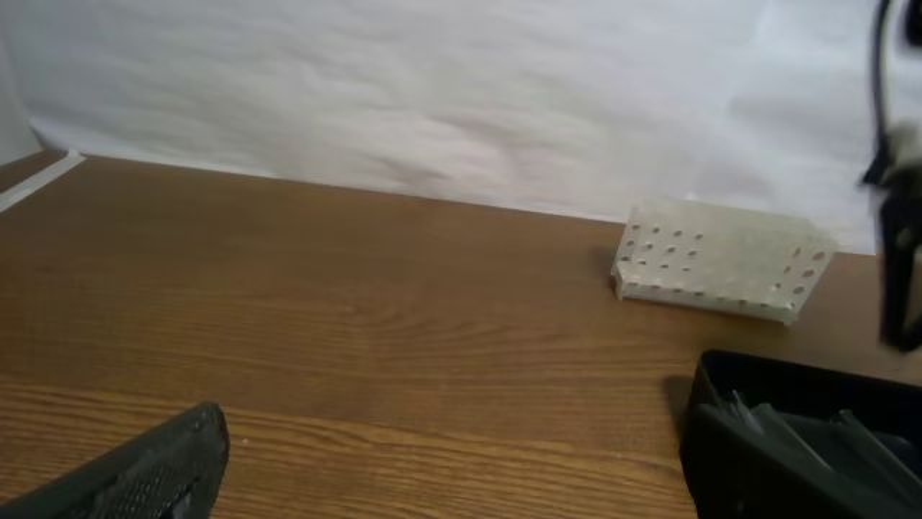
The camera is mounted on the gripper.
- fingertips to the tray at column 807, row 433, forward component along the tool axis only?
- 7.6 inches
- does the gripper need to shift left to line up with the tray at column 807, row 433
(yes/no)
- no
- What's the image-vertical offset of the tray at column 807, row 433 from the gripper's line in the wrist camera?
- 7.5 inches down
